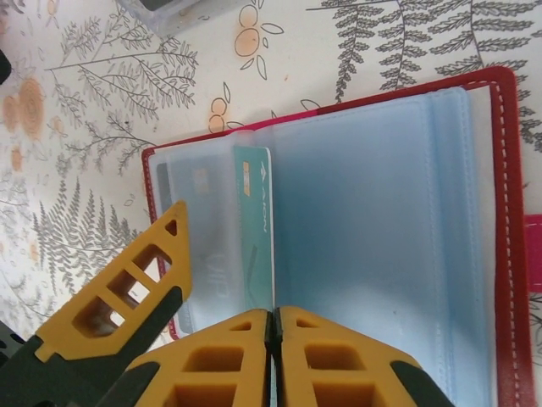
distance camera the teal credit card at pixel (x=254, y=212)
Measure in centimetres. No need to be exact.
12 cm

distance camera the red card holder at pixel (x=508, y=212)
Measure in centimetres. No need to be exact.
9 cm

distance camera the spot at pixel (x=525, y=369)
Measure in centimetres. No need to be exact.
9 cm

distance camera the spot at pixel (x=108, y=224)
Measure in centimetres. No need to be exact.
21 cm

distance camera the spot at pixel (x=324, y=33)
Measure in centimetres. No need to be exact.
12 cm

